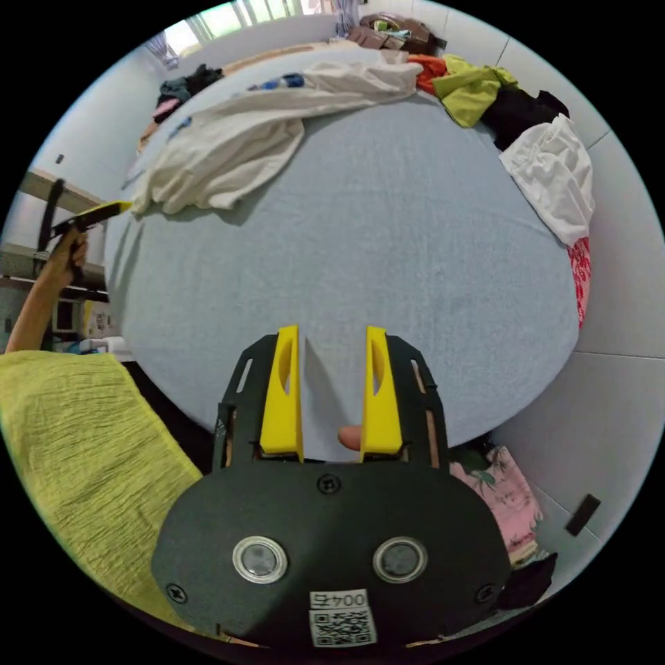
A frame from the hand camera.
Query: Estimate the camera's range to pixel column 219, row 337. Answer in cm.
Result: 32.4
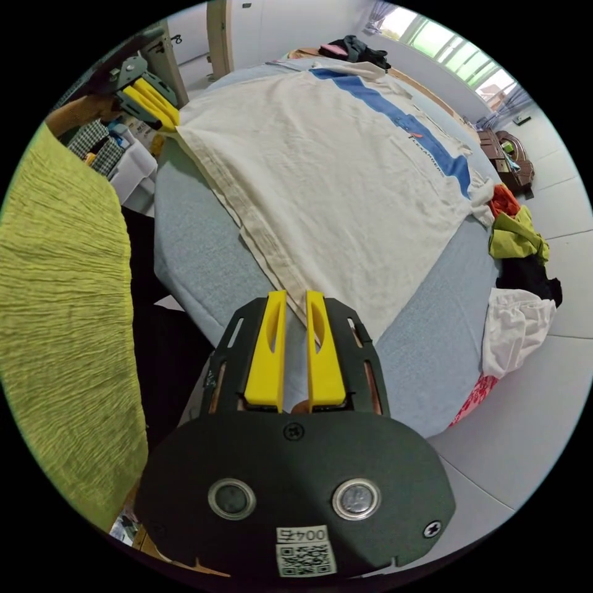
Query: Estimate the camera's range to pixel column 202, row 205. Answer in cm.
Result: 28.8
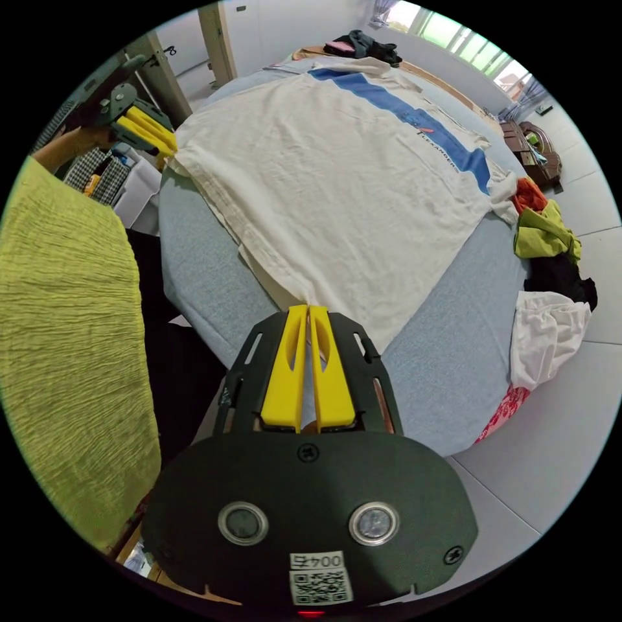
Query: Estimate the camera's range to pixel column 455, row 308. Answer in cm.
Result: 35.3
